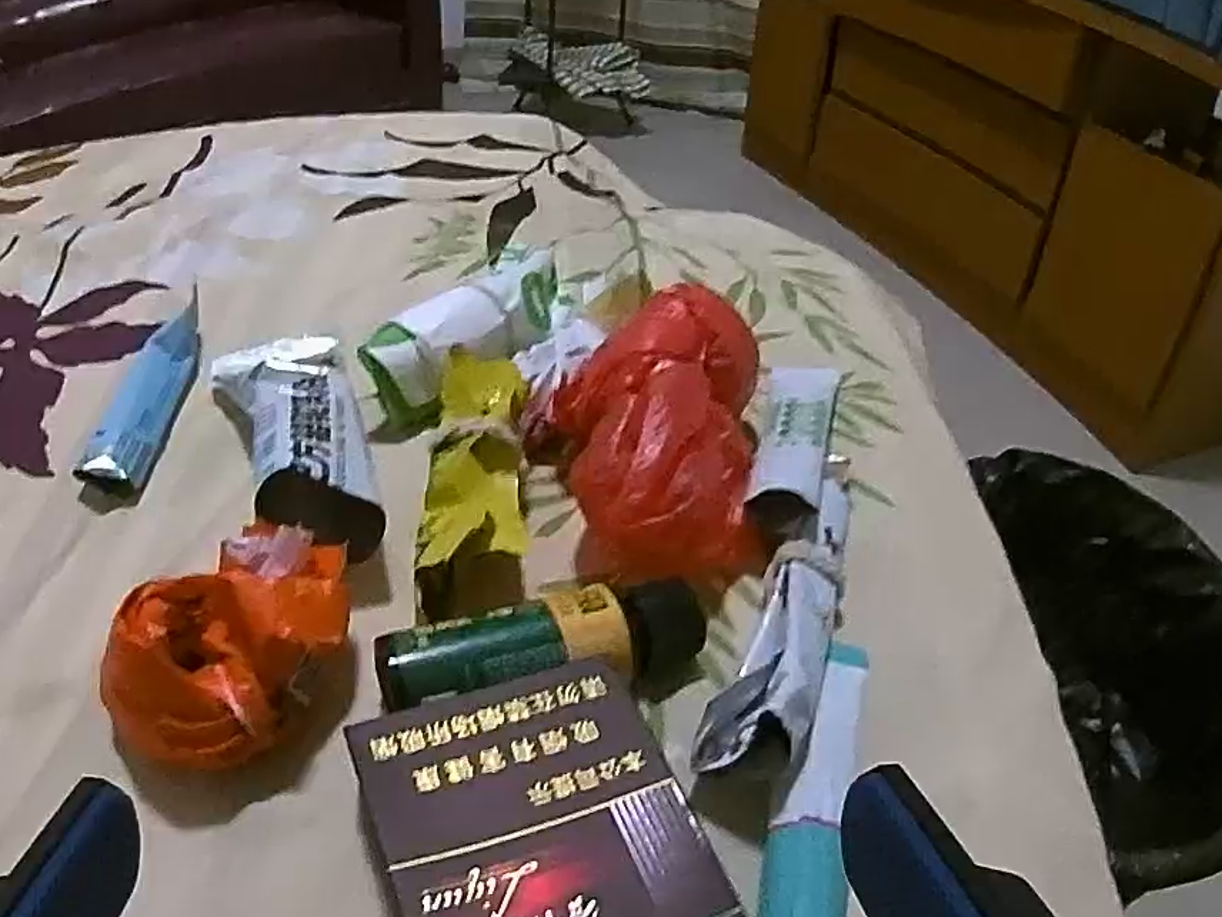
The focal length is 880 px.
Operator: How should the red bag at <661, 470> be displaced, using the camera's left/right, up/down and forward/back directions, so that it sits where the orange bag at <202, 657> is?
Robot: left 9.8 cm, down 4.0 cm and back 2.2 cm
Operator: Is the width of the orange bag at <202, 657> smaller than 2 cm?
Robot: no
